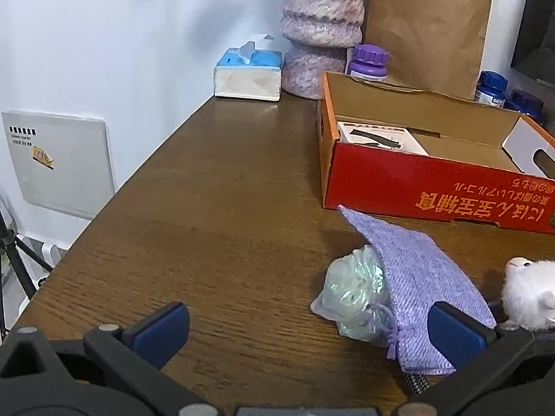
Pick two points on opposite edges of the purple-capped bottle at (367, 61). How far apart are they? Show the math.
Real size ≈ 5.3 cm
Edges: (352, 57), (386, 66)
Apparent size = √((386 - 352)² + (66 - 57)²) = 35 px
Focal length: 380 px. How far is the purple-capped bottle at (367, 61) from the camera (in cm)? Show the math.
Depth = focal length · real size / apparent size = 380 · 5.3 / 35 = 57.5 cm
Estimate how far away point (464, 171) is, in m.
0.315
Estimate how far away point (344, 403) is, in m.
0.195
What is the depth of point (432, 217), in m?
0.349
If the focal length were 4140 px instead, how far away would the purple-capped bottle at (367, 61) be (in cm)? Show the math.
Depth = focal length · real size / apparent size = 4140 · 5.3 / 35 = 626.9 cm
